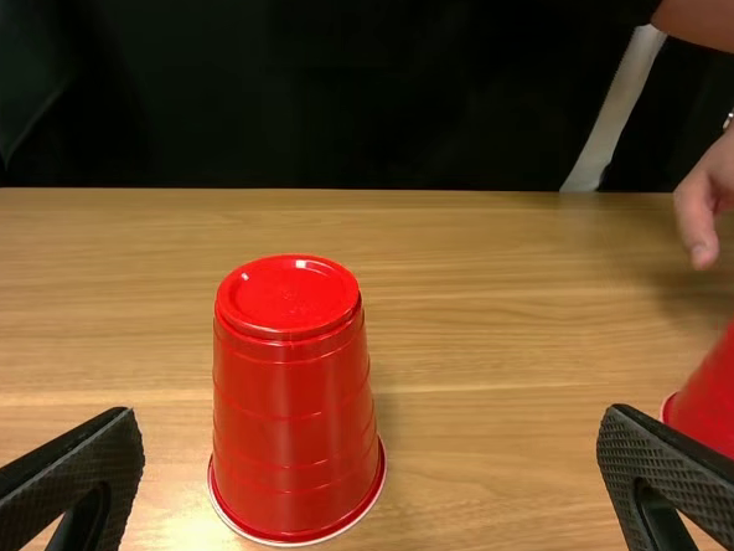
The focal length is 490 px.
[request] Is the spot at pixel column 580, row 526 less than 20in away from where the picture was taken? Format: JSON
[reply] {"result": true}
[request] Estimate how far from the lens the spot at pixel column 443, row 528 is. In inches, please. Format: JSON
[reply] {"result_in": 9.4}
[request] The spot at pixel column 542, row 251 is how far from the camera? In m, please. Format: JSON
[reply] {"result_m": 0.493}
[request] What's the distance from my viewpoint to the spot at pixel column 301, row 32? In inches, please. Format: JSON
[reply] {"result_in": 22.3}
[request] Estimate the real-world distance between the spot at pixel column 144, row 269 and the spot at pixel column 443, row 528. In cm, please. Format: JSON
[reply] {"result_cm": 33.0}
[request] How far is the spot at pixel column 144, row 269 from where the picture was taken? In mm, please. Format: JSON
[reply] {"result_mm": 430}
